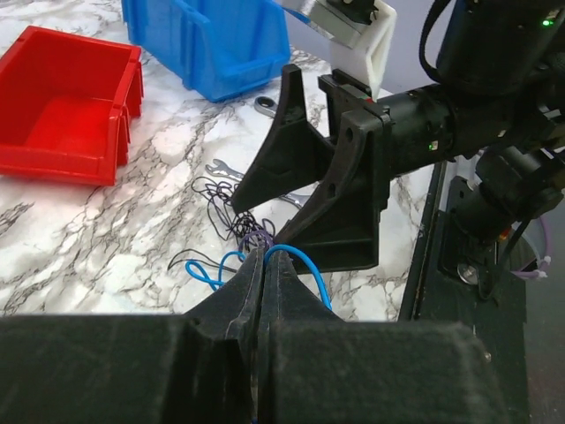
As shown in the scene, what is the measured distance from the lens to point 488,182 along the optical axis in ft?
1.305

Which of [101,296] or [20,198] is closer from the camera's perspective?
[101,296]

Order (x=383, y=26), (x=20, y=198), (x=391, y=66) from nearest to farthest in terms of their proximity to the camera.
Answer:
1. (x=383, y=26)
2. (x=20, y=198)
3. (x=391, y=66)

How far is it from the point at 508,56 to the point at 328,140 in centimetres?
12.0

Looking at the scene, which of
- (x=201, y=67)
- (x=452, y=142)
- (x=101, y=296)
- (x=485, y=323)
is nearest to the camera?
(x=452, y=142)

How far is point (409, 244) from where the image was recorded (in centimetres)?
43.0

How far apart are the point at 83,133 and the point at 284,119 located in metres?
0.277

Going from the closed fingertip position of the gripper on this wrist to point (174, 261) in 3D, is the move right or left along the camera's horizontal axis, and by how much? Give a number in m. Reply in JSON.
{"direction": "left", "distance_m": 0.101}

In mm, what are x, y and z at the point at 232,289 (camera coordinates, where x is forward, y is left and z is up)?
(97, 15, -20)

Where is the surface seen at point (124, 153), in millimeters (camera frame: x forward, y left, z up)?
(373, 174, 68)

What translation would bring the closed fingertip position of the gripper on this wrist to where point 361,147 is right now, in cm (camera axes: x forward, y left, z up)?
(2.2, -4.4, 5.3)

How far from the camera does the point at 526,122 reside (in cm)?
24.4

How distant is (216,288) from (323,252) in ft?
0.478

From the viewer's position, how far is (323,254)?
0.729 feet

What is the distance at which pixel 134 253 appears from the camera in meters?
0.331

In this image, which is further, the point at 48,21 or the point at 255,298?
the point at 48,21

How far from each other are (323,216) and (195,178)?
0.245 m

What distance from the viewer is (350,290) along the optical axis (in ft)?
1.204

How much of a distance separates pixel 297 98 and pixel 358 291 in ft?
0.700

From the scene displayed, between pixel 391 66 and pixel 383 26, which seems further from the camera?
pixel 391 66

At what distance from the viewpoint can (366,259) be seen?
0.221m

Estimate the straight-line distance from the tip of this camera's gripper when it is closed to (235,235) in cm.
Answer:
22.8

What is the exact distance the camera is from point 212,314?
0.079 meters

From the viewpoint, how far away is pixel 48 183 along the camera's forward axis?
0.354 m

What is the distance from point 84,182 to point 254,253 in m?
0.276

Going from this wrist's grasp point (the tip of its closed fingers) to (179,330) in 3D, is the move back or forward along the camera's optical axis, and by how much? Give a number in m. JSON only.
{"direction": "back", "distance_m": 0.116}

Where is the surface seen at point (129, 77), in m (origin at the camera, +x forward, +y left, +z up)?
(0.371, 0.168, 0.150)
